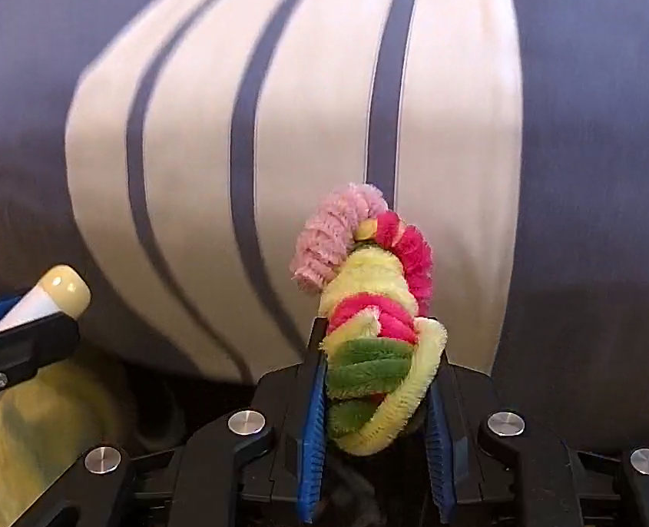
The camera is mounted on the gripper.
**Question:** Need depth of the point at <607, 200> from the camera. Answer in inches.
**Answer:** roughly 5.4in

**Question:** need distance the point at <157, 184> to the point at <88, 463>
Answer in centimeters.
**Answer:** roughly 14.1cm

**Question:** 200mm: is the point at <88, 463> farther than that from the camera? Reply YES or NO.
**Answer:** NO

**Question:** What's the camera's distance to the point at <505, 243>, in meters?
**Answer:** roughly 0.151m

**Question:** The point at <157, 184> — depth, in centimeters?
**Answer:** roughly 18.8cm

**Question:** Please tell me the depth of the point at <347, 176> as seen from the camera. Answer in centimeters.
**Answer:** roughly 16.2cm

